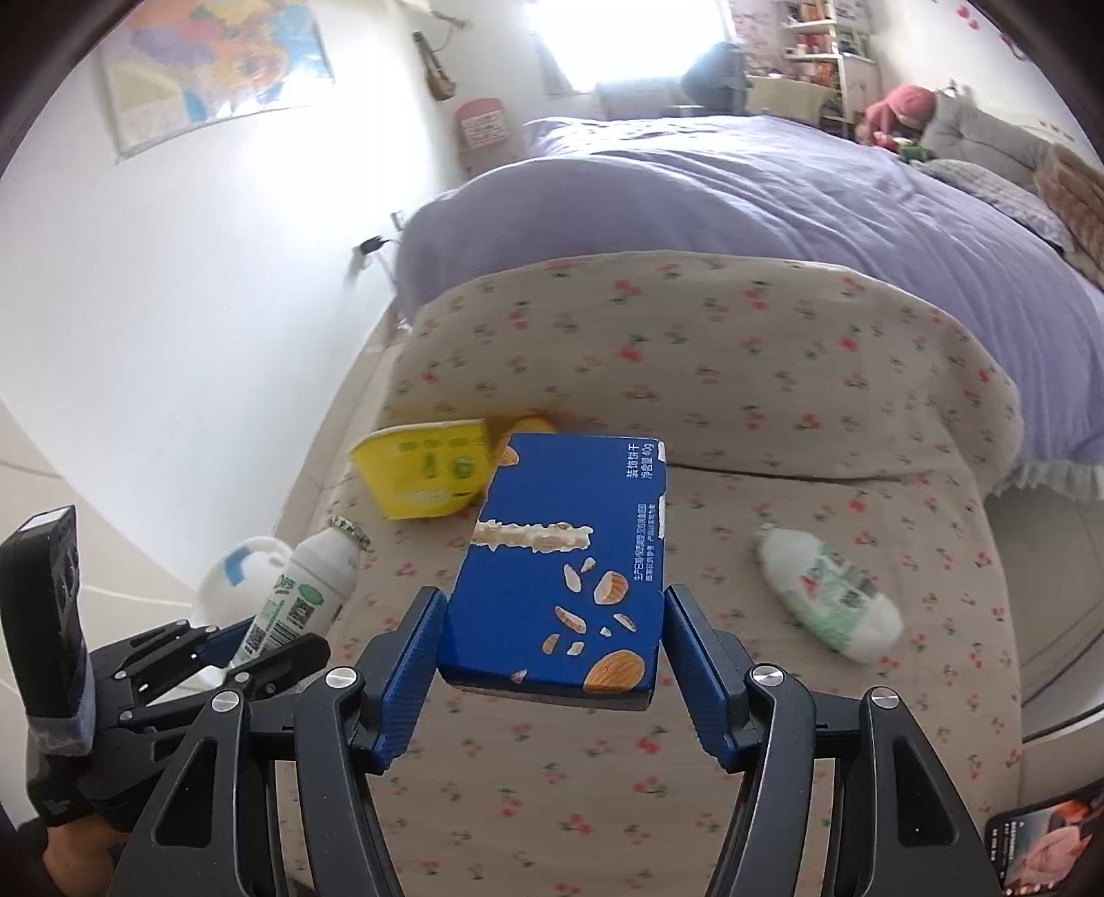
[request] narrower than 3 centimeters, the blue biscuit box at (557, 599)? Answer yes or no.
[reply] No
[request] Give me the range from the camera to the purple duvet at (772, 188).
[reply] 32.2 centimeters
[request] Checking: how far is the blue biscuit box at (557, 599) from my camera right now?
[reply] 11.0 centimeters
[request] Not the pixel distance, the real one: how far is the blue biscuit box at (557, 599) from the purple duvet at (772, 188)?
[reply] 46.0 centimeters
